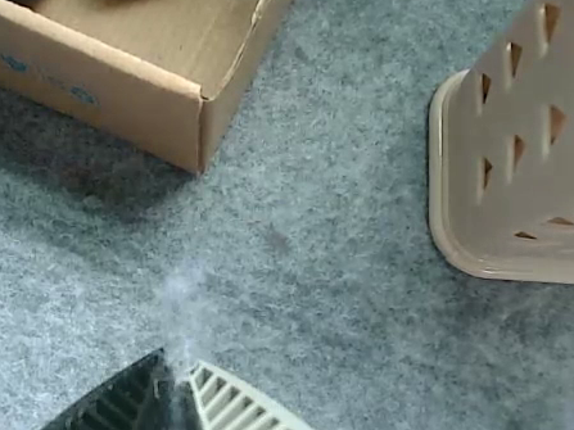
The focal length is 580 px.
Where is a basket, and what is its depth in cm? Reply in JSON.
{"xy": [538, 164], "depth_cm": 13.9}
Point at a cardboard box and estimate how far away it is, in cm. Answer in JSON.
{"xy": [50, 60], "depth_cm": 16.0}
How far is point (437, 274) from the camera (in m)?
0.189
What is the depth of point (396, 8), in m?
0.208
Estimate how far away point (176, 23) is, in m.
0.203
